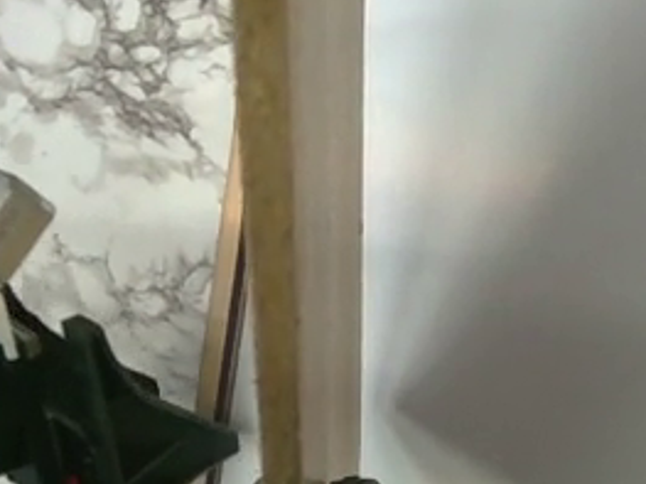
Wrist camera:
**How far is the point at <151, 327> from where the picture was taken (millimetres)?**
About 570 millimetres.

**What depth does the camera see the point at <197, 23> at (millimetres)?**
About 560 millimetres.

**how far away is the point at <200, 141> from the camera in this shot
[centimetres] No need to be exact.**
About 55 centimetres.

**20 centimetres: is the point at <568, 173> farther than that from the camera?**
Yes.

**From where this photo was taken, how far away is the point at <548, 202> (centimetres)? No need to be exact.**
About 42 centimetres.

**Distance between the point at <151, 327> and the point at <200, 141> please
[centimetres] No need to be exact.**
About 11 centimetres.

